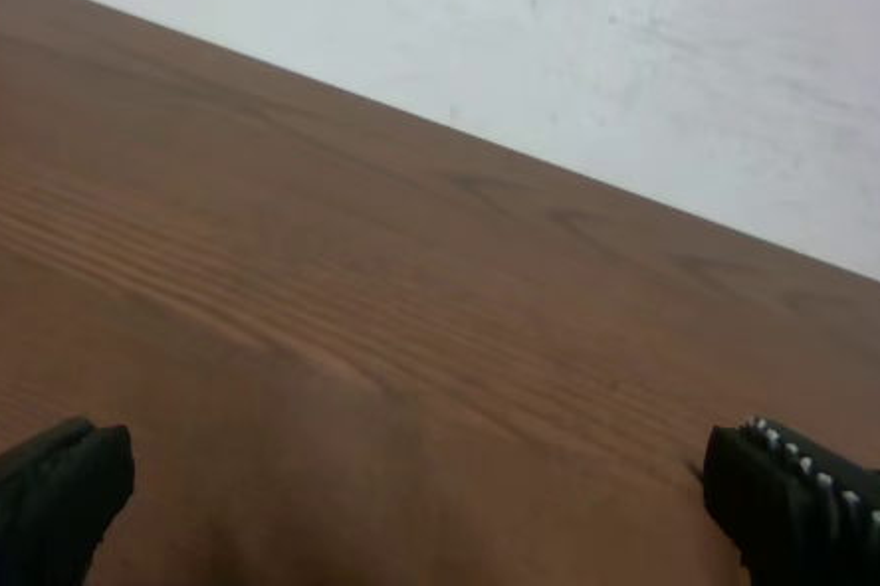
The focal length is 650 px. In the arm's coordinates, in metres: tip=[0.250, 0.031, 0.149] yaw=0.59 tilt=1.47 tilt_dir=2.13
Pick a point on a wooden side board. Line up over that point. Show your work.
Wooden side board: pixel (421, 347)
Where the gripper would land: below the image
Error right in the image ≈ 0.049 m
Error up in the image ≈ 0.206 m
Image right, in the arm's axes = (cos(yaw), sin(yaw)) = (cos(0.59), sin(0.59)) = (0.831, 0.556)
Image up, in the arm's axes = (-sin(yaw), cos(yaw)) = (-0.556, 0.831)
Move = error right · image right + error up · image up = 0.049 · (0.831, 0.556) + 0.206 · (-0.556, 0.831) = (-0.074, 0.198) m
Goal = tip + move = (0.250, 0.031) + (-0.074, 0.198) = (0.176, 0.229) m
Distance to move = √((-0.074)² + 0.198²) = 0.211 m
Lined up to begin with (within 0.02 m)? 0.211 ≥ 0.02, so no
